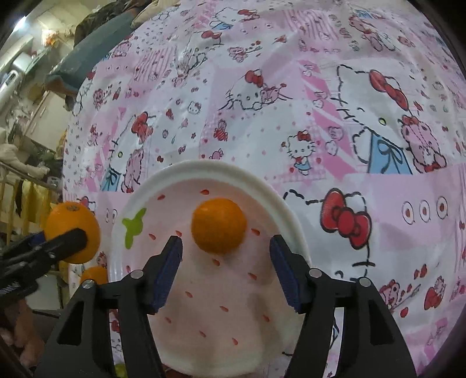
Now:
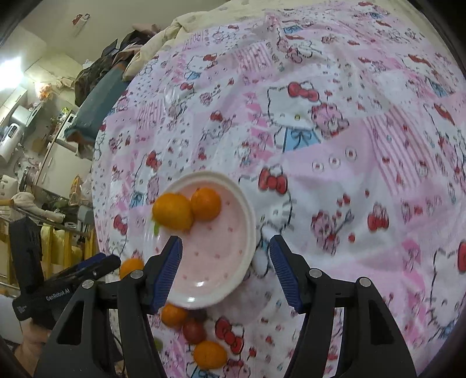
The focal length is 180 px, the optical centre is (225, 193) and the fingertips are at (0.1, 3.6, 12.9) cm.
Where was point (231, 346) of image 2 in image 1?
out of view
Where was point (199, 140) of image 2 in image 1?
[220, 107]
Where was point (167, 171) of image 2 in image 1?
[158, 145]
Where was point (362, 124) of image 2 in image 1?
[458, 172]
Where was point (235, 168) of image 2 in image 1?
[280, 172]
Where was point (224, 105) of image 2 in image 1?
[268, 67]
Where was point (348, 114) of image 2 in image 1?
[447, 149]
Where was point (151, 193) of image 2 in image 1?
[130, 176]
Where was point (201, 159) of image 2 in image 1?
[218, 138]
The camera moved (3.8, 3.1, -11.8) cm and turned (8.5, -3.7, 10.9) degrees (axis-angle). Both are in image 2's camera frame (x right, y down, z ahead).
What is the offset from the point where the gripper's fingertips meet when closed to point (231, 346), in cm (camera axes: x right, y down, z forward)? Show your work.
Same point in image 1: out of view, so can't triangulate
Estimated depth: about 16.8 cm
Right of the camera: about 0.7 cm
Down from the camera: about 19.6 cm
Offset = (right, down, depth) - fingertips = (0.7, 19.6, 16.8) - (0.1, 3.6, 12.9) = (0.6, 16.0, 3.9) cm
Between the fingers? no
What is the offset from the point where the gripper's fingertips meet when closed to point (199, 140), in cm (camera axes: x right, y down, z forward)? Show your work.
Same point in image 1: (220, 107)
Lens distortion: small
Corrected for the turn = (220, 107) rotated by (-8.5, 3.7, -10.9) degrees = (219, 139)
Disparity in x = 219 - 199 = 20 px
Pixels from centre = 219 - 225 = -6 px
Depth = (focal length * move right - pixels from centre * move ahead) / disparity = (180 * 3.8 - (-6) * (-11.8)) / 20 = (684 - 70.8) / 20 = 613.2 / 20 = 30.7 cm
Right of the camera: about -4.7 cm
Down from the camera: about -9.4 cm
Offset = (right, down, depth) - fingertips = (-4.7, -9.4, 30.7) - (0.1, 3.6, 12.9) = (-4.8, -13.0, 17.8) cm
Between the fingers? no
